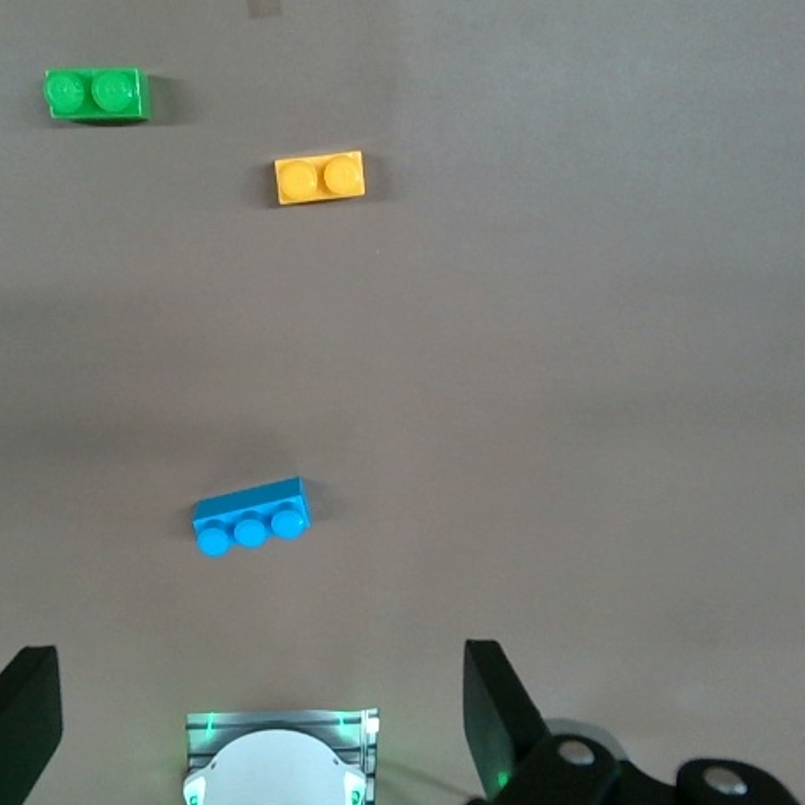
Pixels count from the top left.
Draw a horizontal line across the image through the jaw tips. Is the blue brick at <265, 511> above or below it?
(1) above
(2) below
1
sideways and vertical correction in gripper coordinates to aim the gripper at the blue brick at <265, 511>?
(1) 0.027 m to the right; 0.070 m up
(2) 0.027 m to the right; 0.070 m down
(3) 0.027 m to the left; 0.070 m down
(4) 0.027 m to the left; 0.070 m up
3
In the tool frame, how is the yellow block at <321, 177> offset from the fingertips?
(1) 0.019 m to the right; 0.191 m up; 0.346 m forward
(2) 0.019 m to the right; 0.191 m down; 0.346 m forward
1
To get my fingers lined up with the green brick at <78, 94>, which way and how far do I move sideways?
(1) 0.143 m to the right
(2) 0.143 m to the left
2
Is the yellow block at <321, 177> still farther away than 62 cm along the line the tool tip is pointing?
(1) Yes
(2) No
2
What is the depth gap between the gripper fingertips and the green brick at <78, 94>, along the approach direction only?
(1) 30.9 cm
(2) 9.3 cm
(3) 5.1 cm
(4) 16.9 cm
1
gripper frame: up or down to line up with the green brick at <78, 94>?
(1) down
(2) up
2
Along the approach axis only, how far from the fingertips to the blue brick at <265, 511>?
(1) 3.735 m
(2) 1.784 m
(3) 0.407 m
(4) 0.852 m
3
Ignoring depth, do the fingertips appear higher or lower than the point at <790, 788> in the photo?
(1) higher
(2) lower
1
